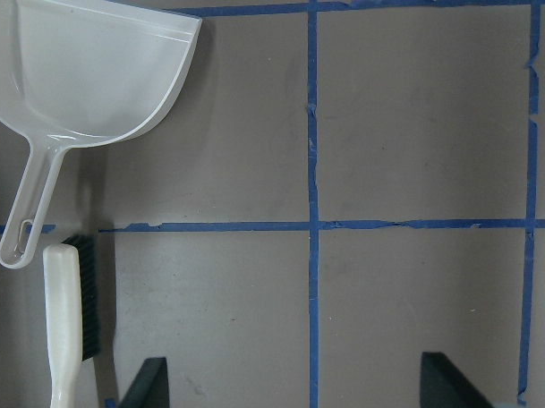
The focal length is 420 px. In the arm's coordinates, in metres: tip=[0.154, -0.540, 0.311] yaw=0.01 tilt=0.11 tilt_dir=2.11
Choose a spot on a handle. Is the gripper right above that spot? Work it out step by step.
Handle: at (17, 248)
Spot straight below the gripper: (287, 260)
Error right in the picture ~ -0.263 m
Error up in the picture ~ 0.027 m
Picture right, in the arm's axes = (cos(yaw), sin(yaw)) = (cos(0.01), sin(0.01)) = (1.000, 0.010)
Picture up, in the arm's axes = (-sin(yaw), cos(yaw)) = (-0.010, 1.000)
Move = error right * picture right + error up * picture up = -0.263 * (1.000, 0.010) + 0.027 * (-0.010, 1.000) = (-0.263, 0.024) m
Target = tip + move = (0.154, -0.540) + (-0.263, 0.024) = (-0.109, -0.516) m
Distance to move = sqrt((-0.263)**2 + 0.024**2) = 0.264 m
Lined up (within 0.02 m)? 0.264 >= 0.02, so no
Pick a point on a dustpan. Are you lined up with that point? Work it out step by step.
Dustpan: at (76, 73)
Spot straight below the gripper: (287, 260)
Error right in the picture ~ -0.233 m
Error up in the picture ~ 0.216 m
Picture right, in the arm's axes = (cos(yaw), sin(yaw)) = (cos(0.01), sin(0.01)) = (1.000, 0.010)
Picture up, in the arm's axes = (-sin(yaw), cos(yaw)) = (-0.010, 1.000)
Move = error right * picture right + error up * picture up = -0.233 * (1.000, 0.010) + 0.216 * (-0.010, 1.000) = (-0.235, 0.214) m
Target = tip + move = (0.154, -0.540) + (-0.235, 0.214) = (-0.081, -0.326) m
Distance to move = sqrt((-0.235)**2 + 0.214**2) = 0.318 m
Lined up (within 0.02 m)? 0.318 >= 0.02, so no
